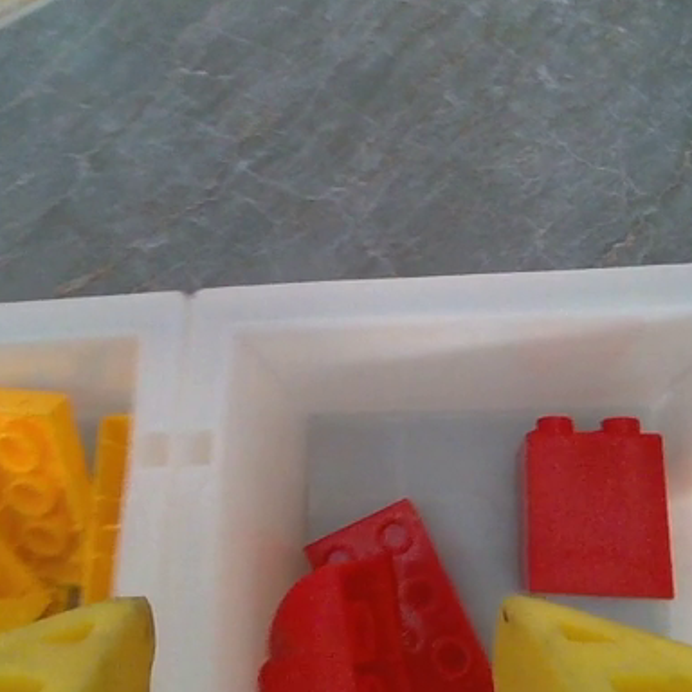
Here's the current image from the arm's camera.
1. If this photo were mirrored left to right, would the red lego @ (597, 539) end up on the left half?
Yes.
2. Which way does the red lego @ (597, 539) slide in the picture if it's pulled toward the red two-by-three brick @ (334, 678), right or left?
Left.
3. If this photo were flipped upside down, would the red lego @ (597, 539) appear above the red two-by-three brick @ (334, 678)?
No.
4. If objects were handed over in order from the top of the image to the bottom, which of the red two-by-three brick @ (334, 678) or the red lego @ (597, 539) would be handed over first?
The red lego.
